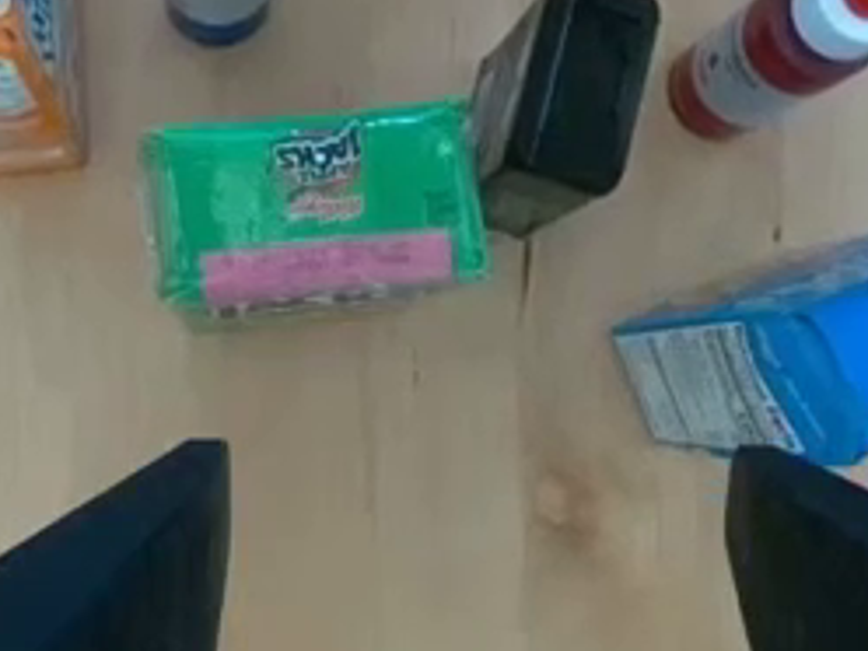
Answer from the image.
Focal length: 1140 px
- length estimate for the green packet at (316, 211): 7.0 centimetres
